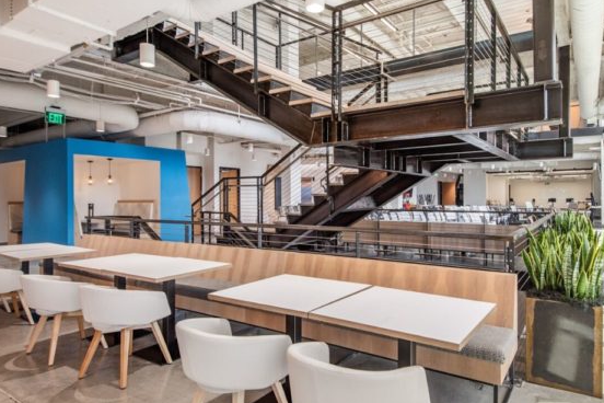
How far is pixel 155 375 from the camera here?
3.29 metres

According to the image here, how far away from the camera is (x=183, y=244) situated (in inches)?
199

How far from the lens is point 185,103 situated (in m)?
8.34

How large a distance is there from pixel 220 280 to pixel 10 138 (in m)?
9.74

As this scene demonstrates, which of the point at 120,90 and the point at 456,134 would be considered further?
the point at 120,90

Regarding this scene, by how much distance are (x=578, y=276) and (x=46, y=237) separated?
9.74 m

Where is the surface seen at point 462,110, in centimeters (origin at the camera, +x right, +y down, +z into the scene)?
(135, -77, 341)

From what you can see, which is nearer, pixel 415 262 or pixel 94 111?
pixel 415 262

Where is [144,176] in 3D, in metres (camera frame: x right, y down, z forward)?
(-4.18, -0.66, 10.93)

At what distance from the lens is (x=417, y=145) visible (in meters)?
4.79

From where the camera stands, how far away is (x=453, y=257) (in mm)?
7021

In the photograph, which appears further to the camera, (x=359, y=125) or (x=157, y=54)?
(x=157, y=54)

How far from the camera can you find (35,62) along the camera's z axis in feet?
14.5

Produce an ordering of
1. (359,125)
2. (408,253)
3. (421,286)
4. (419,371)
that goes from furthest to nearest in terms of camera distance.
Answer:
(408,253), (359,125), (421,286), (419,371)

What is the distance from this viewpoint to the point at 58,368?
11.3 ft

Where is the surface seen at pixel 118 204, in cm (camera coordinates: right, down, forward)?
(-512, 7, 1148)

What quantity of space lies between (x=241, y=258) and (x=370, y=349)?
1.79m

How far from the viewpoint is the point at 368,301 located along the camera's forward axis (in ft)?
8.29

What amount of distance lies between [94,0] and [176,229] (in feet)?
26.4

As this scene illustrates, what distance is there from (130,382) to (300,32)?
265 inches

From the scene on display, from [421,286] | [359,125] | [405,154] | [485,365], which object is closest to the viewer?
[485,365]

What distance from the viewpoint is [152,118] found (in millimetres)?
9364

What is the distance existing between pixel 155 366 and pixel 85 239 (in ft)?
11.7
